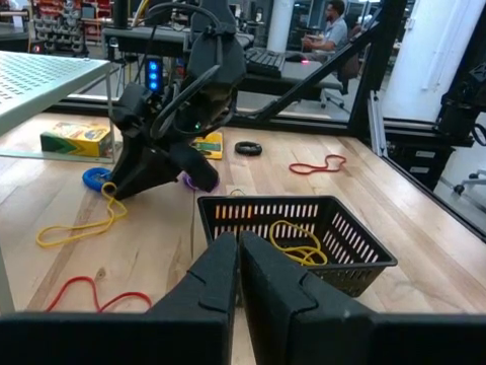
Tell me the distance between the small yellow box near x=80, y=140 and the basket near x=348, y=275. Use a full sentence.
The Euclidean distance from the small yellow box near x=80, y=140 to the basket near x=348, y=275 measures 43.8 centimeters.
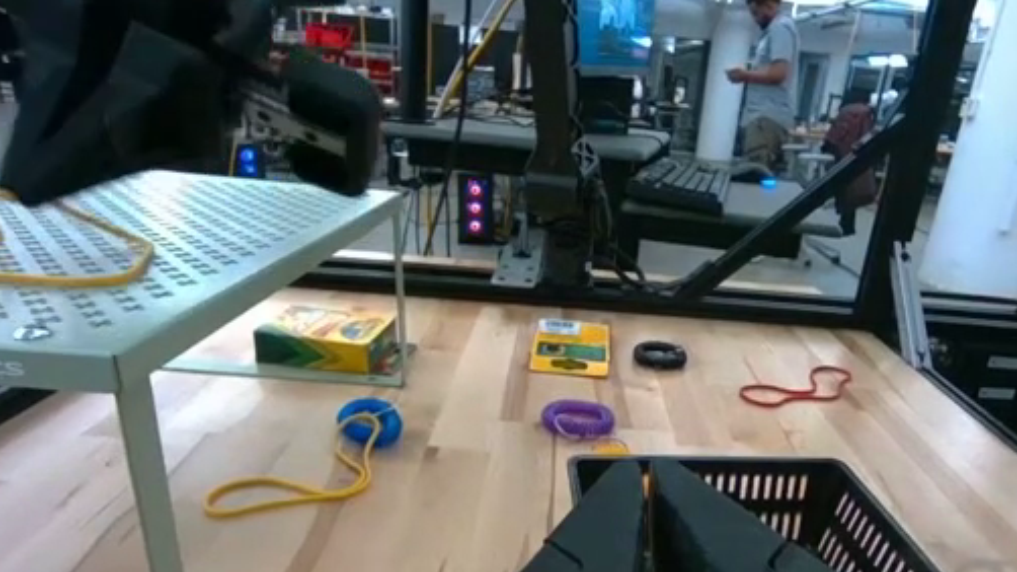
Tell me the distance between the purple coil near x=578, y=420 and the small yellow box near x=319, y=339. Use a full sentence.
The Euclidean distance from the purple coil near x=578, y=420 to the small yellow box near x=319, y=339 measures 23.0 centimeters.
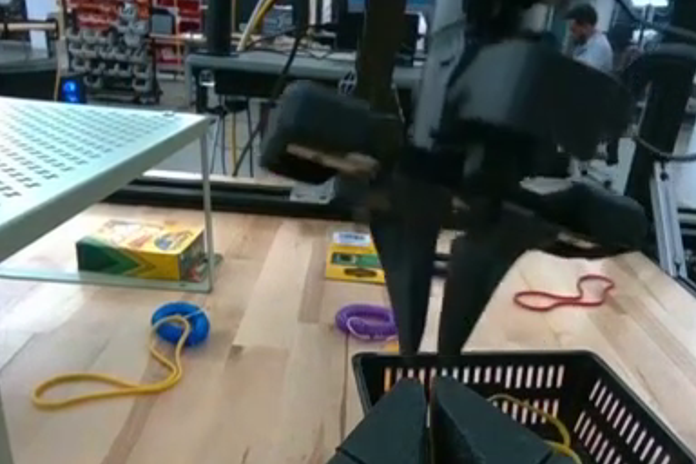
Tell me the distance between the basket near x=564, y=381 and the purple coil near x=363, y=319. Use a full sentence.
The Euclidean distance from the basket near x=564, y=381 to the purple coil near x=363, y=319 measures 18.5 centimeters.
